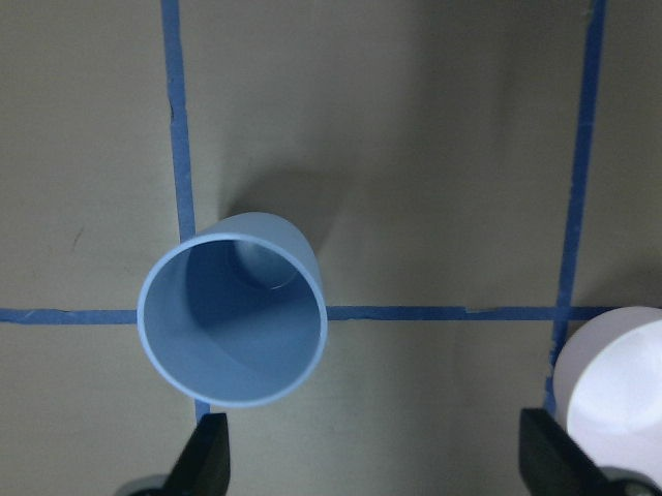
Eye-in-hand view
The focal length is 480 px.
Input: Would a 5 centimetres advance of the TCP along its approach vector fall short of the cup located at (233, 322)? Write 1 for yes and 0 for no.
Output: 1
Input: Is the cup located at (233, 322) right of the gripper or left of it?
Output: It's left for the cup located at (233, 322).
